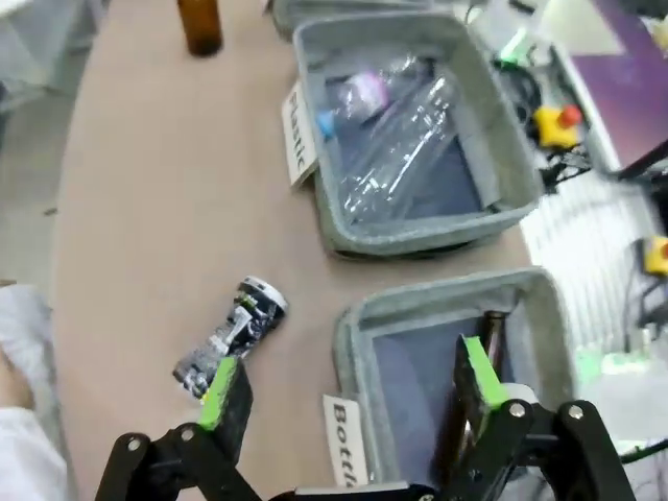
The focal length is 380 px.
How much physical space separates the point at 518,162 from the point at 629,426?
1.609 feet

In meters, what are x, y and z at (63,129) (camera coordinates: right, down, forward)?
(-1.184, -0.552, 1.292)

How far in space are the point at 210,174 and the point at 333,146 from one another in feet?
0.492

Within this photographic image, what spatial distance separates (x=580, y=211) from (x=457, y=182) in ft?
1.243

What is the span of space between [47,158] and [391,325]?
1.616m

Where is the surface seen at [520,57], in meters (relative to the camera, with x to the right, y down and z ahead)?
(0.410, -0.436, 0.683)

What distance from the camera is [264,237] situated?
0.411 m

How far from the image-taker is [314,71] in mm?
464

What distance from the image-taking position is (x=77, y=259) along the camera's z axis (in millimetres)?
378

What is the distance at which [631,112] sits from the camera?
63.3 centimetres

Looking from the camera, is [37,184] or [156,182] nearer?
[156,182]

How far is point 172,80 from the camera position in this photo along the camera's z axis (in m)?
0.458

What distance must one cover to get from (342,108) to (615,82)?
2.410ft

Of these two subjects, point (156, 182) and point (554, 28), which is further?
point (554, 28)

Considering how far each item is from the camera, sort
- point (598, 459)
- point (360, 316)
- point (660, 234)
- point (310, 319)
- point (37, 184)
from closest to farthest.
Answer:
point (598, 459)
point (360, 316)
point (310, 319)
point (660, 234)
point (37, 184)

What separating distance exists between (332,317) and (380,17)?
1.198 feet

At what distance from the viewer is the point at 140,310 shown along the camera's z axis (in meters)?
0.373

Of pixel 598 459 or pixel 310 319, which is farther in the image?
pixel 310 319

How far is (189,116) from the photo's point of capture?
444 millimetres

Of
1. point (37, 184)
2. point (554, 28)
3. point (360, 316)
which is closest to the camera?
point (360, 316)

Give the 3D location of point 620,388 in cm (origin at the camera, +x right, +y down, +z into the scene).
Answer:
(46.9, 21.7, 46.5)

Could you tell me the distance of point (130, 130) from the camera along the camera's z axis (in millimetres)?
430

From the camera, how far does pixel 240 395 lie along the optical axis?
0.410ft
